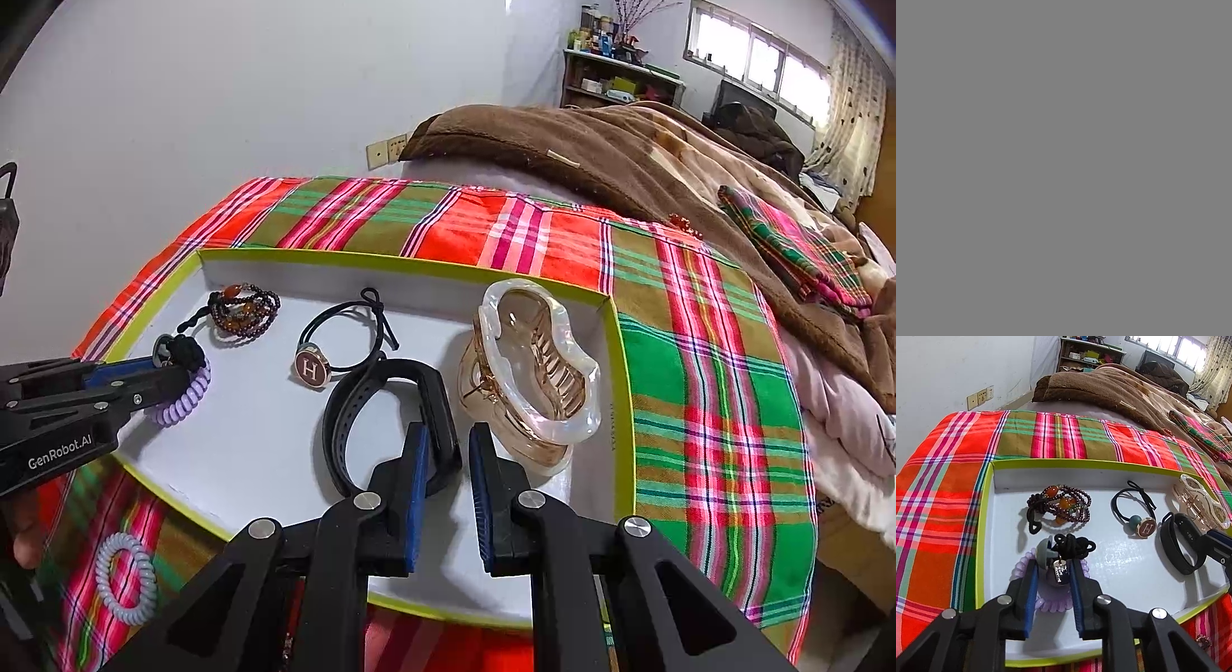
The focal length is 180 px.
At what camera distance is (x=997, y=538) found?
13.8 cm

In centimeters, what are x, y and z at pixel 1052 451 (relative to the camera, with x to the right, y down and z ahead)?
(-1.4, -6.4, 21.7)

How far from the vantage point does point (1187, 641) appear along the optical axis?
1.75 inches

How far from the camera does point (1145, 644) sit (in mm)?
57

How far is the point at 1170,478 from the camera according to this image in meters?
0.205

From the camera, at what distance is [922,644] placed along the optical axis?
0.038 meters

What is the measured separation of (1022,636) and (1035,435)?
0.225 m

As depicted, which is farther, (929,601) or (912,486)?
(912,486)

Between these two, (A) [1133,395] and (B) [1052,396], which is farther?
(A) [1133,395]

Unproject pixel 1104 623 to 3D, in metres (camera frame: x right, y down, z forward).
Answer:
(0.018, 0.051, 0.066)

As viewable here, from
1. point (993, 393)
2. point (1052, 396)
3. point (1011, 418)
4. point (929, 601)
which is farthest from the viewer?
point (993, 393)

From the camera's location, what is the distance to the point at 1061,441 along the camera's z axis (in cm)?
23.2

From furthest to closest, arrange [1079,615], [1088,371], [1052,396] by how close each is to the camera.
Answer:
[1088,371] → [1052,396] → [1079,615]

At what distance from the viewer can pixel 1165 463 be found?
26.1cm

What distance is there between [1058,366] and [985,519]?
2327 millimetres

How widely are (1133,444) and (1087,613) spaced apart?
256 mm

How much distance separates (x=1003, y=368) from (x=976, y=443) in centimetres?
115.9

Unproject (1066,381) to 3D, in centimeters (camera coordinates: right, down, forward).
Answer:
(1.0, -29.7, 37.3)

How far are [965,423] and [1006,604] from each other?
10.40 inches

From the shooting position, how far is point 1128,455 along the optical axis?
0.237m

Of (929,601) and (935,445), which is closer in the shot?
(929,601)

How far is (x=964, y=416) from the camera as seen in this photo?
0.243 meters

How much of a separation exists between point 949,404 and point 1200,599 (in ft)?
3.549
